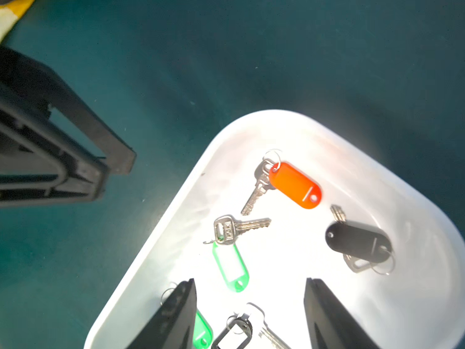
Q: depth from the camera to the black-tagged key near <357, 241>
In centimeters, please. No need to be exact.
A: 17 cm
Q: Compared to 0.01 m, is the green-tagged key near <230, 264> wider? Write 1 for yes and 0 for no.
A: 1
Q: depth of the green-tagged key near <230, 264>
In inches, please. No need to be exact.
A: 8 in
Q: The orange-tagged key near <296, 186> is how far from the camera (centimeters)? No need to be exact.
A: 18 cm
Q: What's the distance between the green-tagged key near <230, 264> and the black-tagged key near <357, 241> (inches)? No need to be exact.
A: 4 in
